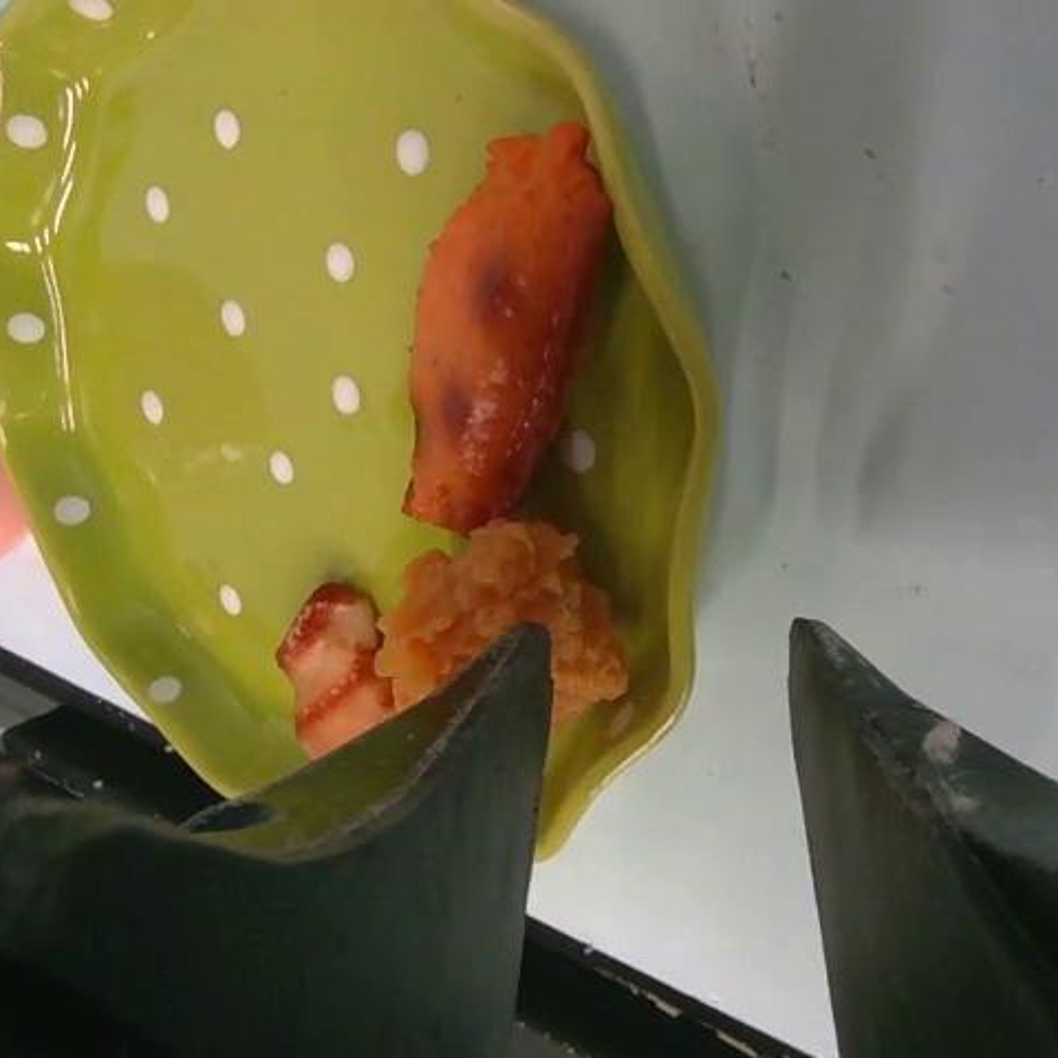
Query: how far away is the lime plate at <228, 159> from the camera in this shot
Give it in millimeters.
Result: roughly 189 mm
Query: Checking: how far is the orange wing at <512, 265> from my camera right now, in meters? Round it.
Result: roughly 0.14 m
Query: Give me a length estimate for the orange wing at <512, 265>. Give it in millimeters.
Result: roughly 65 mm
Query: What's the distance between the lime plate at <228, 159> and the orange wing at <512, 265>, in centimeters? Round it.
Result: roughly 9 cm
